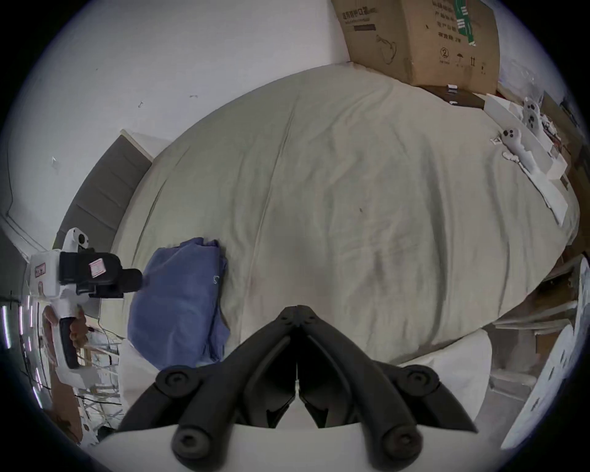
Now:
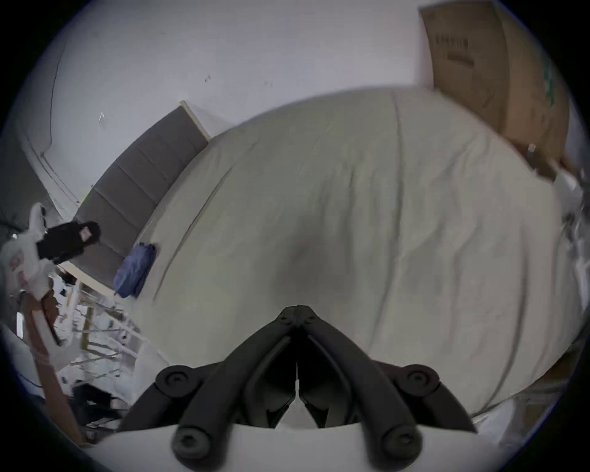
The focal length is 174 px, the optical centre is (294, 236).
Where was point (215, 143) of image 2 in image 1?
[157, 162]
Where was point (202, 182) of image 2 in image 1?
[146, 200]
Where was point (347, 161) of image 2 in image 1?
[243, 148]
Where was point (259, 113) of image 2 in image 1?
[191, 125]
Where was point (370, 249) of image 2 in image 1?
[247, 211]
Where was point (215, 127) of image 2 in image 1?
[156, 147]
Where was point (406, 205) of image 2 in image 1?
[281, 167]
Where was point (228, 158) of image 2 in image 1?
[164, 173]
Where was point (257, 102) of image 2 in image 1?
[187, 115]
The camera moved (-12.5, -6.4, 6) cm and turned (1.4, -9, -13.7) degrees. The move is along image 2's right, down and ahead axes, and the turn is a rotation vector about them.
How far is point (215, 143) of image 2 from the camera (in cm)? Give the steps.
Same point in image 1: (157, 162)
Lens distortion: too large to triangulate
Depth ≈ 88.7 cm
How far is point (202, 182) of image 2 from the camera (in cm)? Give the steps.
Same point in image 1: (146, 200)
Lens distortion: too large to triangulate
Depth ≈ 57.7 cm
